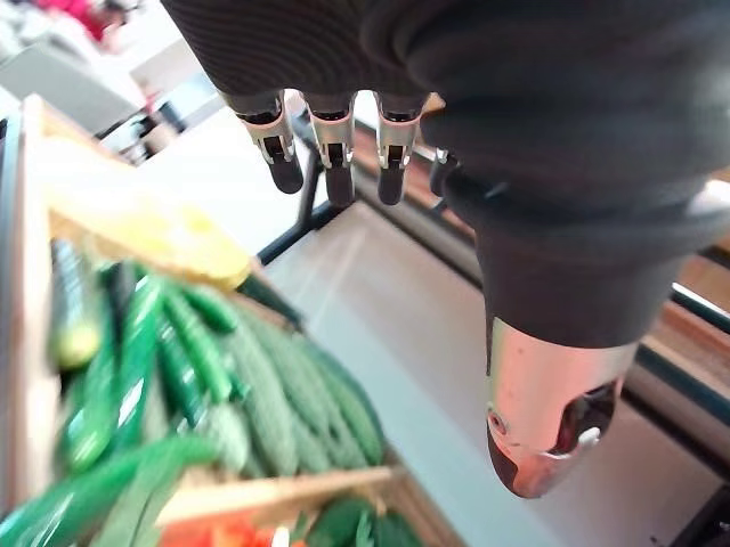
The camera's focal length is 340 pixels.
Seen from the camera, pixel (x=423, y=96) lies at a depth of 0.108m.
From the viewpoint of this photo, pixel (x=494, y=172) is 0.060m away.
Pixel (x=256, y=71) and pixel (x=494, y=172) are 0.055m apart.
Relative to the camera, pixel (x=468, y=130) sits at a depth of 0.057m.
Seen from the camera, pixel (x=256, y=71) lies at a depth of 0.074m.
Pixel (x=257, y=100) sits 0.099m from the camera.
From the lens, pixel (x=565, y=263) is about 0.068m away.
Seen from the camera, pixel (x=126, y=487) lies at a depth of 0.194m.
